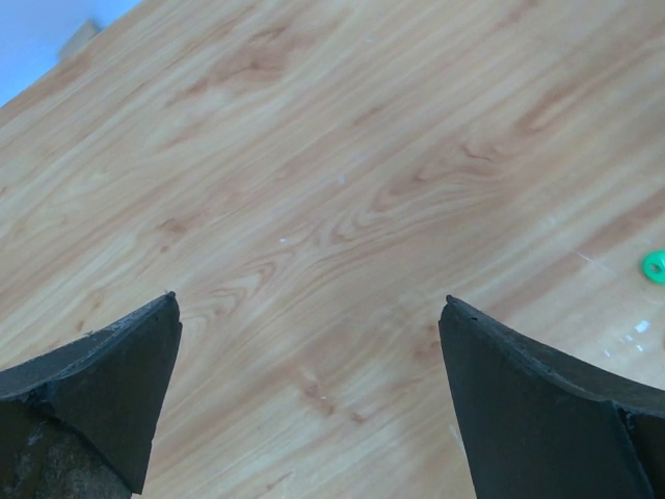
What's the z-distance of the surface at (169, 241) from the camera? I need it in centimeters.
Maybe 36.7 cm.
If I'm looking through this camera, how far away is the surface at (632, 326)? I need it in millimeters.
It's 280 mm away.
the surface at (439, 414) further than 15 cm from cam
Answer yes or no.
Yes
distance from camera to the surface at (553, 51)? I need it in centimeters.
About 33.8 cm.
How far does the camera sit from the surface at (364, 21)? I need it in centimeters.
38.2 cm or so.
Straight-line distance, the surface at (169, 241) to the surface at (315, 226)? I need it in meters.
Just about 0.125 m.
